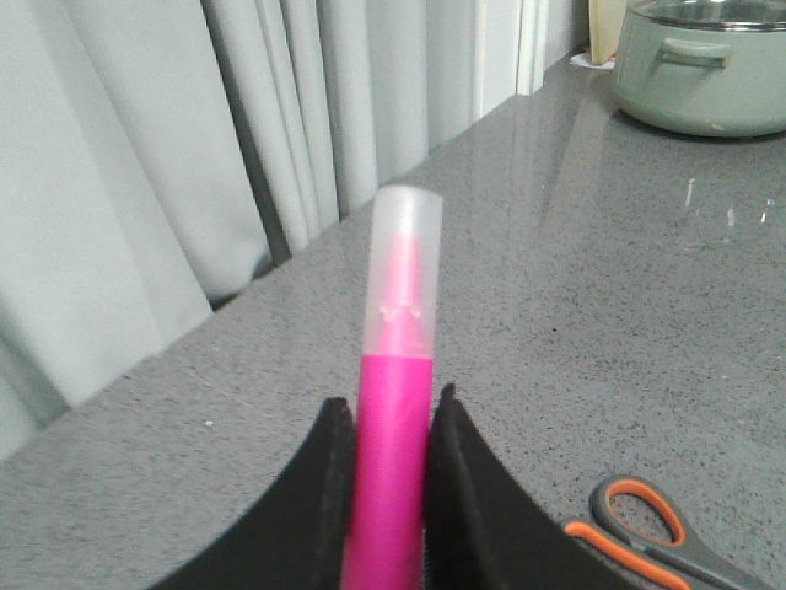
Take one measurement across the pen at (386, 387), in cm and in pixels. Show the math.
Real span ≈ 1.2 cm
Endpoints: (361, 386), (430, 391)
Span in pixels = √((430 − 361)² + (391 − 386)²) = 69 px
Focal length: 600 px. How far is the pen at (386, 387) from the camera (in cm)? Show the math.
Distance from the camera = focal length × real span / span in pixels = 600 × 1.2 / 69 = 10.4 cm
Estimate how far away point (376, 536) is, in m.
0.10
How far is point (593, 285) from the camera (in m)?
0.52
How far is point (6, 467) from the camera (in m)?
0.40
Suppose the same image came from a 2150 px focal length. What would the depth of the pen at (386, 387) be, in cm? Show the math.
Distance from the camera = focal length × real span / span in pixels = 2150 × 1.2 / 69 = 37.4 cm
